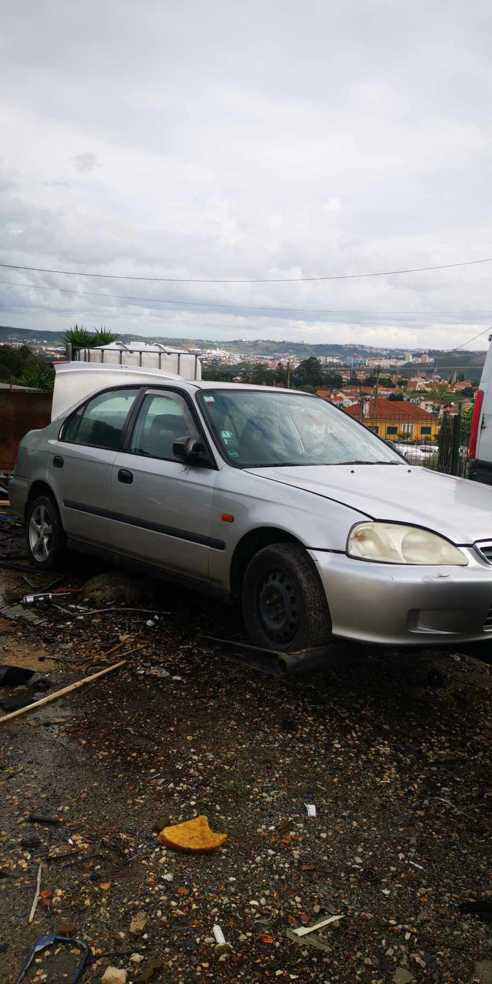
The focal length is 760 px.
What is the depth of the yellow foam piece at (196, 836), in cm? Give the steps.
Opposite edges: (158, 840), (226, 836)
True size ≈ 23.7 cm
Size in pixels = √((226 - 158)² + (840 - 836)²) = 68 px
Distance = focal length · true size / size in pixels = 760 · 23.7 / 68 = 264.9 cm
